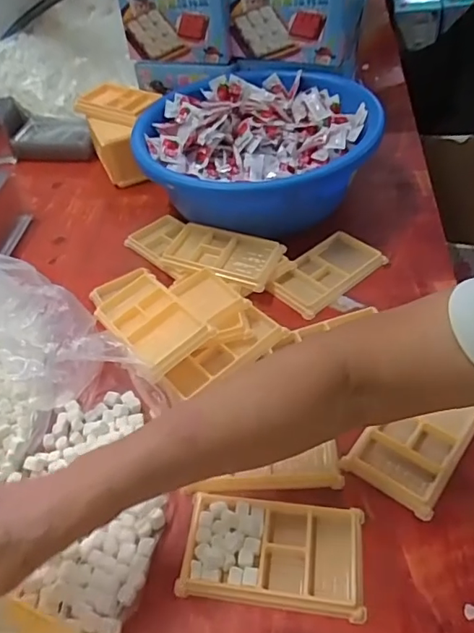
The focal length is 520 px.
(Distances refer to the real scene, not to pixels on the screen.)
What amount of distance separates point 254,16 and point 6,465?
0.660 m

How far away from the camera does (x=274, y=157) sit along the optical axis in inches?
27.58

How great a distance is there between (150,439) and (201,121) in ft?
1.653

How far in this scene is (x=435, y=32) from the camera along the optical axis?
1.704 meters

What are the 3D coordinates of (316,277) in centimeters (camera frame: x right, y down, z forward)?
(9.5, -4.7, 62.2)

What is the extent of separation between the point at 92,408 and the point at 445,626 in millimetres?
348

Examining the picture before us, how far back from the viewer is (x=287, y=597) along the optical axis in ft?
1.271

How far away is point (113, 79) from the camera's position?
0.987 m

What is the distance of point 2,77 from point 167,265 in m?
0.585

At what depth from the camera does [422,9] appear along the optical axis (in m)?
1.661

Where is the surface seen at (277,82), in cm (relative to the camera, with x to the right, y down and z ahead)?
(6.1, -35.2, 77.1)

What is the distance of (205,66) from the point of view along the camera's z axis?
78.8 centimetres

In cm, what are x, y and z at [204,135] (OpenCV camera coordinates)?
(-4.5, -24.8, 70.3)

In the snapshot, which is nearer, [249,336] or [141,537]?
[141,537]

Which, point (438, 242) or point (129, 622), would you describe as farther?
point (438, 242)

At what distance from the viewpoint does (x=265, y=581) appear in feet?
1.300

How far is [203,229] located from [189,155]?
12.7 cm

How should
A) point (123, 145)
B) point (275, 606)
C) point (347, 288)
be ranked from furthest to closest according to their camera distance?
point (123, 145)
point (347, 288)
point (275, 606)

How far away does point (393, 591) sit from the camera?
392 mm

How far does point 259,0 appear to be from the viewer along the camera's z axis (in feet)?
2.314

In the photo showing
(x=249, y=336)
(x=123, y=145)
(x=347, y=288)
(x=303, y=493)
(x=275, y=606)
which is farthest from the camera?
(x=123, y=145)

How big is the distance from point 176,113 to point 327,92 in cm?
21.9
